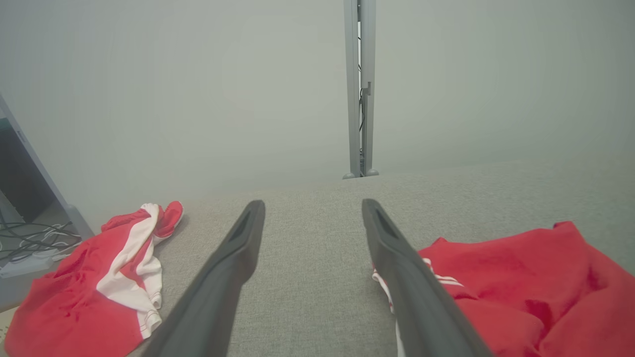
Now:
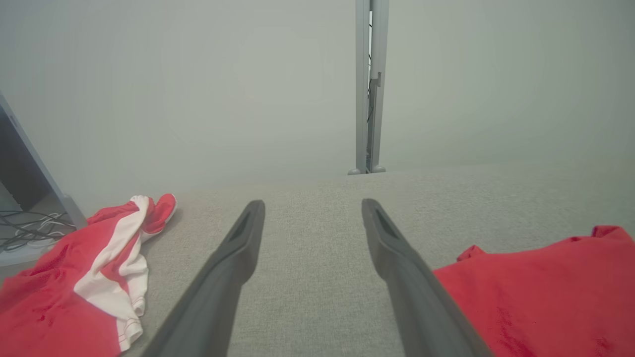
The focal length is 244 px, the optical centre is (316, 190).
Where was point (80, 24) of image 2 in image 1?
[86, 43]
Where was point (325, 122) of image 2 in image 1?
[320, 129]
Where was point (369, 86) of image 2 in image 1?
[360, 95]
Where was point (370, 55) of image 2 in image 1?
[360, 66]
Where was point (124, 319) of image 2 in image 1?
[144, 311]
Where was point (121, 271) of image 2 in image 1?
[138, 271]
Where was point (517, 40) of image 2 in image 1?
[497, 48]
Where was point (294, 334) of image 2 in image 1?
[294, 318]
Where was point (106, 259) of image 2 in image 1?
[123, 260]
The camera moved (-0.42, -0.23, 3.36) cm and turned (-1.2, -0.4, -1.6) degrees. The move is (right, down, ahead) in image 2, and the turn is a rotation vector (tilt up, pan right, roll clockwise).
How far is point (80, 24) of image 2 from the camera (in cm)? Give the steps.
In image 1: (86, 43)
Lens distortion: too large to triangulate
Depth by eye ≈ 53.1 cm
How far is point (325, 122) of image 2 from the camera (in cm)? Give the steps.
In image 1: (320, 129)
Lens distortion: small
With the camera's turn undone = (320, 129) rotated by (1.2, 0.4, 1.6) degrees = (324, 124)
Shift in y = 124 - 122 = 2 px, too small to triangulate
Depth by eye ≈ 66.5 cm
